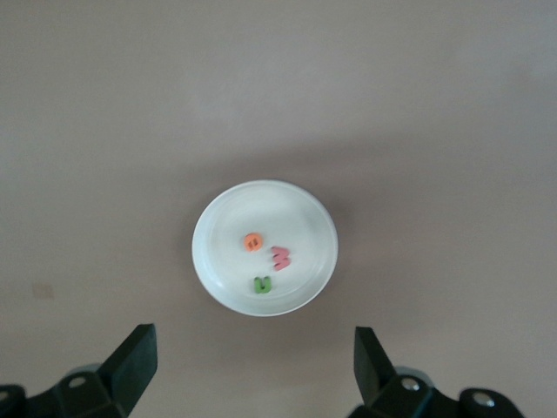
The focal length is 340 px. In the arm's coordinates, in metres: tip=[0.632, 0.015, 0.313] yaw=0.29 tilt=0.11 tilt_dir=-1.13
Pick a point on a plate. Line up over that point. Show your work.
Plate: pixel (227, 226)
Where the gripper would land: (266, 203)
Error right in the picture ~ -0.057 m
Error up in the picture ~ -0.032 m
Picture right, in the arm's axes = (cos(yaw), sin(yaw)) = (cos(0.29), sin(0.29)) = (0.958, 0.286)
Picture up, in the arm's axes = (-sin(yaw), cos(yaw)) = (-0.286, 0.958)
Move = error right * picture right + error up * picture up = -0.057 * (0.958, 0.286) + (-0.032) * (-0.286, 0.958) = (-0.045, -0.047) m
New position = tip + move = (0.632, 0.015) + (-0.045, -0.047) = (0.587, -0.032) m
Distance to move = sqrt((-0.045)**2 + (-0.047)**2) = 0.065 m
Already lined up (within 0.02 m)? 0.065 >= 0.02, so no
